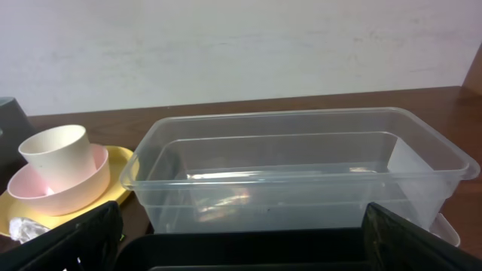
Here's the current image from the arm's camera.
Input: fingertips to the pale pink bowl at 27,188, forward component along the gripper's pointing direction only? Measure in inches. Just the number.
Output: 7.2
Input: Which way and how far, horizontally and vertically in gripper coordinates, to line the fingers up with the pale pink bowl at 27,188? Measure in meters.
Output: 0.276 left, 0.124 down
